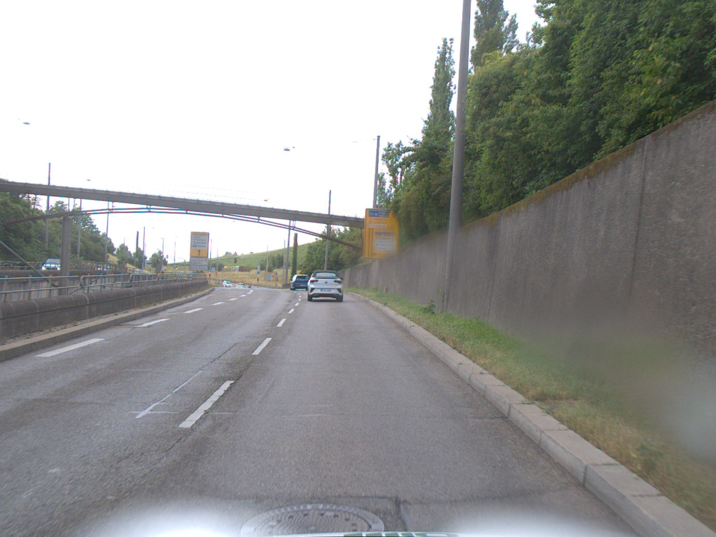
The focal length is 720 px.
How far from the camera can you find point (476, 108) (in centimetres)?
2044

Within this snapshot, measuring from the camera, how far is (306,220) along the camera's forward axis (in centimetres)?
7198

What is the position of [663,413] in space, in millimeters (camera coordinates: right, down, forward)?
(2681, 1210, 6324)

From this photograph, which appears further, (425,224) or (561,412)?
(425,224)

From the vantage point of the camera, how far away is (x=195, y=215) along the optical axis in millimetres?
70542

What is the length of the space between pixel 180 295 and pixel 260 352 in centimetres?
2045

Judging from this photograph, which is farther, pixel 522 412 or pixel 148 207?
pixel 148 207

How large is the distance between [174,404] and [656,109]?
849 cm

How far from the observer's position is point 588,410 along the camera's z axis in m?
6.67

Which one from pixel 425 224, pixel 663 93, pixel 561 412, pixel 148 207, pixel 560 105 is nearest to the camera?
pixel 561 412

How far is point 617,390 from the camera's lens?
24.3 ft

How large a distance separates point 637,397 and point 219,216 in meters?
65.9

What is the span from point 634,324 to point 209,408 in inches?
194

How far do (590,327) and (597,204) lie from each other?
5.48ft

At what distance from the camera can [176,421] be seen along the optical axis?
23.7 ft

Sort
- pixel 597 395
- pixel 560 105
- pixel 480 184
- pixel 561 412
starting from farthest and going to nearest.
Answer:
pixel 480 184
pixel 560 105
pixel 597 395
pixel 561 412

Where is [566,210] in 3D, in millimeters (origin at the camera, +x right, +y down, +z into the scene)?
(3337, -888, 11533)

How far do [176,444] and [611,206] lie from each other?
6.37 m

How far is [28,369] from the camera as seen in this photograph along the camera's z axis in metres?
10.5

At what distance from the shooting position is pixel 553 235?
12.1 meters

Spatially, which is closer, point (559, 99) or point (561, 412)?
point (561, 412)

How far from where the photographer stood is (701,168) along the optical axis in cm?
727

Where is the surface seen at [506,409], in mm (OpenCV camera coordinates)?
(1631, 1474, 7947)
